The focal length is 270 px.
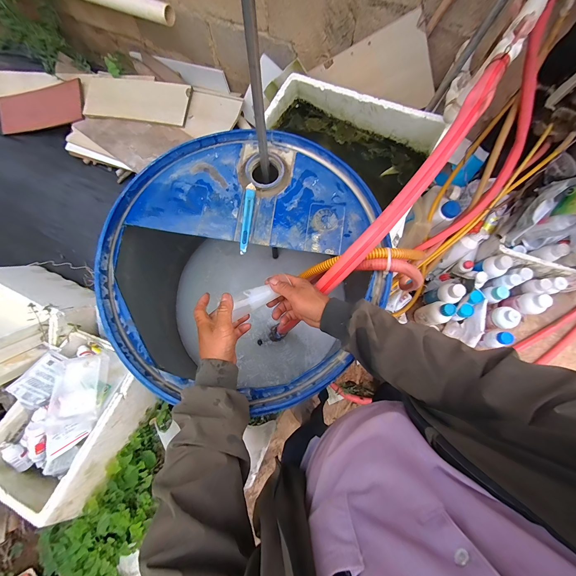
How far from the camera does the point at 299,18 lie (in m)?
1.00

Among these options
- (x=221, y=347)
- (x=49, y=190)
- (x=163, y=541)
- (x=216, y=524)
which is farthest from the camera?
(x=49, y=190)

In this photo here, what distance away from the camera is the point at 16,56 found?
141.6 cm

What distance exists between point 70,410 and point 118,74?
1591 mm

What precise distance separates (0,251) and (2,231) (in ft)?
0.51

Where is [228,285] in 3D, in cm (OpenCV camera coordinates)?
(-19.9, -0.8, 89.4)

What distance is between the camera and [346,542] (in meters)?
0.22

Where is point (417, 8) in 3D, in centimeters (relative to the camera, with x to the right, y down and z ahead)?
(41.6, -89.4, 85.2)

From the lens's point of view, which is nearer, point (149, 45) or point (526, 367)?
point (526, 367)

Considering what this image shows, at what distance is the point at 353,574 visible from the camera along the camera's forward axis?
0.20 m

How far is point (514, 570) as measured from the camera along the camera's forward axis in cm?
16.7

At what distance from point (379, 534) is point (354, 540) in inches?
0.86

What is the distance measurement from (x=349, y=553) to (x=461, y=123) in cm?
63.5

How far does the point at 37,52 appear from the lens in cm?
136.5

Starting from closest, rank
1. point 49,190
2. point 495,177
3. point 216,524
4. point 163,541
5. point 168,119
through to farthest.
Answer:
point 163,541, point 216,524, point 495,177, point 168,119, point 49,190

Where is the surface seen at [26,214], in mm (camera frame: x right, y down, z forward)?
(-1454, -410, 1481)

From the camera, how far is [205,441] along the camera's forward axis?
1.049 ft

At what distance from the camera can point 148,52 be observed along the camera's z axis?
4.465ft

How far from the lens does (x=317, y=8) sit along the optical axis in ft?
3.12

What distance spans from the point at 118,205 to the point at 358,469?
0.60 metres

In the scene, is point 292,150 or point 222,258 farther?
point 222,258

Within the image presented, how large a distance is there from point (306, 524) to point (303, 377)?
0.716 feet

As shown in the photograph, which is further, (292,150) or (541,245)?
(541,245)
